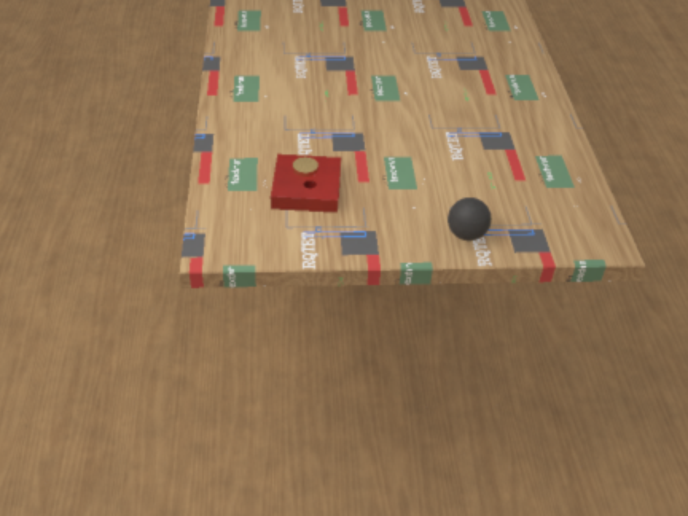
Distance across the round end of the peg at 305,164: 4cm
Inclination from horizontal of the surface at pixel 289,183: 0°
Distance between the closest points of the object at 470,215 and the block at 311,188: 15cm
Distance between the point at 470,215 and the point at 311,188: 22cm
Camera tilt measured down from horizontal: 43°
